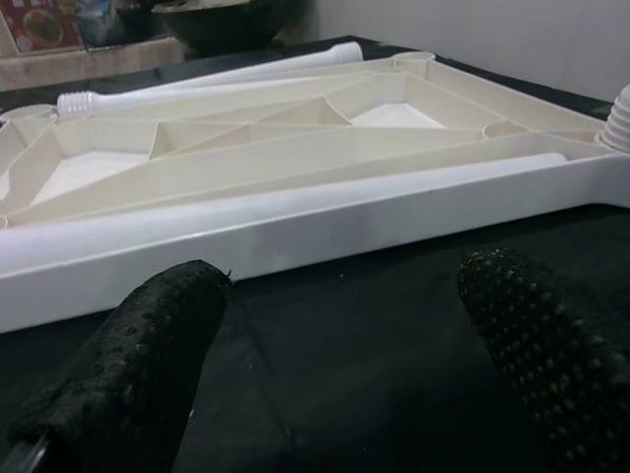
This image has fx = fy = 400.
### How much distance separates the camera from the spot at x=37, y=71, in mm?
I'd say 993 millimetres.

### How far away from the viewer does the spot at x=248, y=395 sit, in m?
0.175 metres, roughly.

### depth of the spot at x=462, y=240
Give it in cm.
Maybe 25.7 centimetres.

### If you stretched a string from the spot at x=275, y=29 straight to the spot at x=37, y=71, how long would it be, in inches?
Straight line: 23.4 inches.

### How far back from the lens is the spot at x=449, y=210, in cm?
The spot at x=449, y=210 sits about 23.2 centimetres away.

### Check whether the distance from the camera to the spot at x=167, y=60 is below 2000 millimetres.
yep

